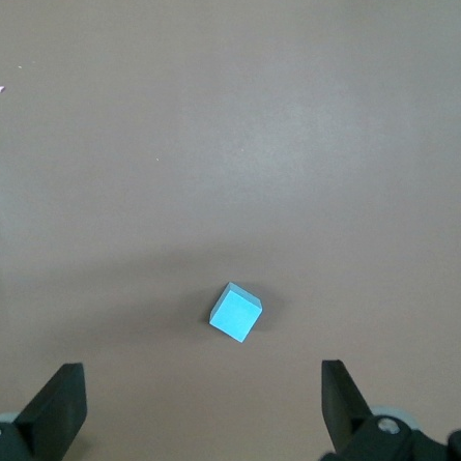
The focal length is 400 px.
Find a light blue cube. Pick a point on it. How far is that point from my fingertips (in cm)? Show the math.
Where the fingertips would meet: at (205, 366), depth ~ 16.4 cm
Light blue cube: at (236, 311), depth ~ 60.7 cm
Forward = object depth - fingertip depth = 60.7 - 16.4 = 44.3 cm
Right of the fingertips ~ 1.9 cm
Down from the fingertips ~ 7.8 cm
Total distance = sqrt(forward**2 + right**2 + down**2) = sqrt(44.3**2 + 1.9**2 + 7.8**2) = 45.0 cm
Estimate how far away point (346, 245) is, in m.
0.660
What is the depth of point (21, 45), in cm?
62.8
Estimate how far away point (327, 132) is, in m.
0.646
